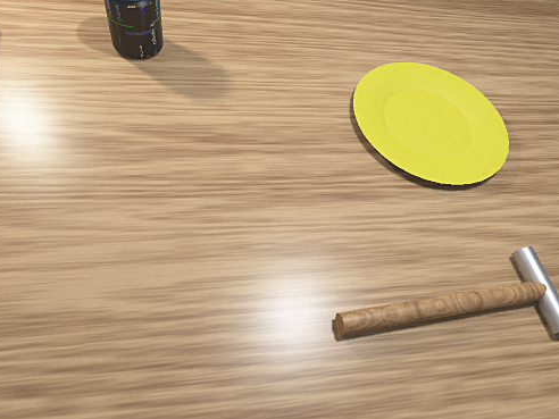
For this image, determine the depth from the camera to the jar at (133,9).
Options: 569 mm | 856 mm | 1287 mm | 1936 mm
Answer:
569 mm
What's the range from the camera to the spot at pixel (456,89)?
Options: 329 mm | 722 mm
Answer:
722 mm
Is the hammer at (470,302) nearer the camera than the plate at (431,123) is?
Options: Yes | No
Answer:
Yes
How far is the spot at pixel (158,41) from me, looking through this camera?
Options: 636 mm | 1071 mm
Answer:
636 mm
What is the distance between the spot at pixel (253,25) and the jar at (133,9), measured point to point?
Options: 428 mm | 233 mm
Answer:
233 mm
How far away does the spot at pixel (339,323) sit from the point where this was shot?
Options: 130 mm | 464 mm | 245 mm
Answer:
464 mm
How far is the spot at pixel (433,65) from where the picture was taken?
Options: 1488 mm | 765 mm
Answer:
765 mm
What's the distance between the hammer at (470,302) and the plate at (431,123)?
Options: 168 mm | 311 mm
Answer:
311 mm
